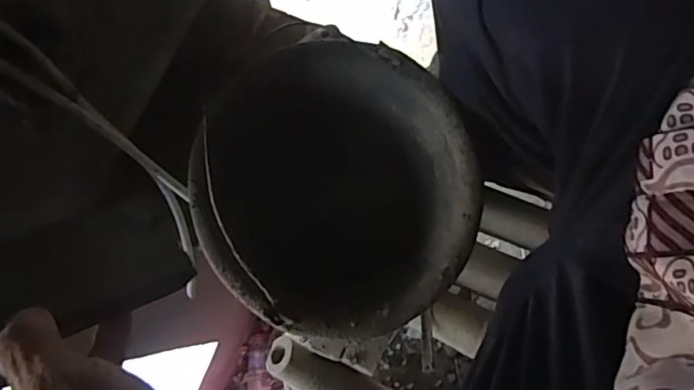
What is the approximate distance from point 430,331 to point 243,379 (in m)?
1.31

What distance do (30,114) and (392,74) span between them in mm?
321

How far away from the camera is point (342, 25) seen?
7.025 feet

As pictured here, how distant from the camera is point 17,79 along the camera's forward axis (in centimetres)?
46.7

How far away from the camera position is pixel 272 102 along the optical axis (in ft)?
1.65

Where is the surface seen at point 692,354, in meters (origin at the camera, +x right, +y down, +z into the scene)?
(0.149, 0.068, 0.239)

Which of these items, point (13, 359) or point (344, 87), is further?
point (344, 87)

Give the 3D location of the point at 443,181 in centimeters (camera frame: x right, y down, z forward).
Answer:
(9.1, -1.3, 51.8)

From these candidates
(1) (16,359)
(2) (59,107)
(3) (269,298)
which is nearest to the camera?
(1) (16,359)

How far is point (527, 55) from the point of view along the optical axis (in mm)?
252

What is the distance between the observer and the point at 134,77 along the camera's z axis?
59.7 centimetres

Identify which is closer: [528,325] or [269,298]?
[528,325]

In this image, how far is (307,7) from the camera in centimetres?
219.7

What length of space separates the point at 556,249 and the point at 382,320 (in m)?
0.16

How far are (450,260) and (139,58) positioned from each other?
0.40 m

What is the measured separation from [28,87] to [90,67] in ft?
0.30

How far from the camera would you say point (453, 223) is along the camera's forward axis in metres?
0.48

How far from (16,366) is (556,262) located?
31.6 cm

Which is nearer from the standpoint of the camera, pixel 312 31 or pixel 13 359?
pixel 13 359

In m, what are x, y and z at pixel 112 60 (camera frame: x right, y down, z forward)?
(-0.249, -0.143, 0.575)

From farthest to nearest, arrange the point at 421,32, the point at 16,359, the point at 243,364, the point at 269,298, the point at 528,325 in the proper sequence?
the point at 421,32
the point at 243,364
the point at 269,298
the point at 528,325
the point at 16,359

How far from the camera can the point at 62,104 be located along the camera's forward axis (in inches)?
19.96

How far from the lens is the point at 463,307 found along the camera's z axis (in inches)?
24.12
